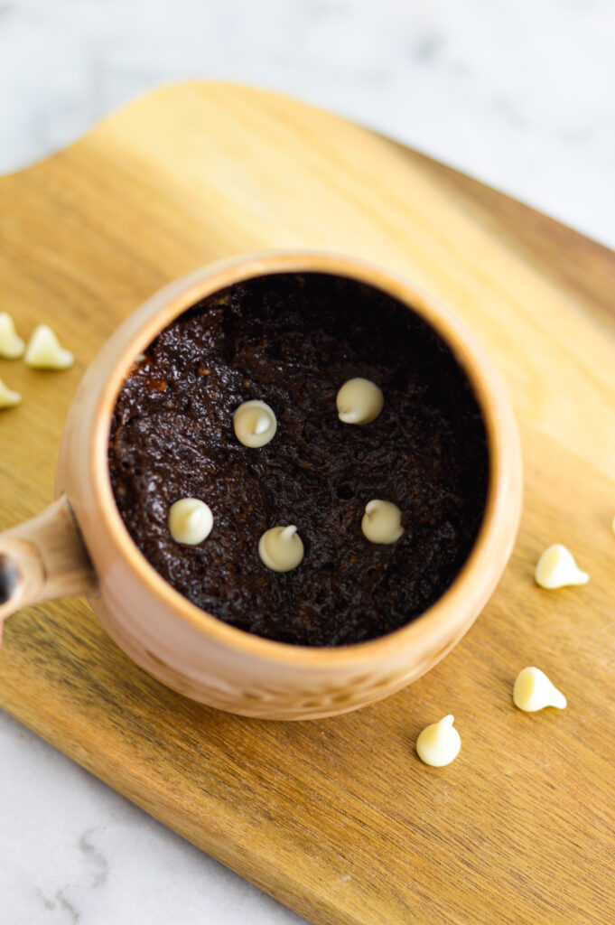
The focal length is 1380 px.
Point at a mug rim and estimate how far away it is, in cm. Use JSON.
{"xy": [465, 356], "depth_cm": 28.4}
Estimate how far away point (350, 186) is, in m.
0.36
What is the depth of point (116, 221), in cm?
35.6
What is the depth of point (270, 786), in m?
0.31
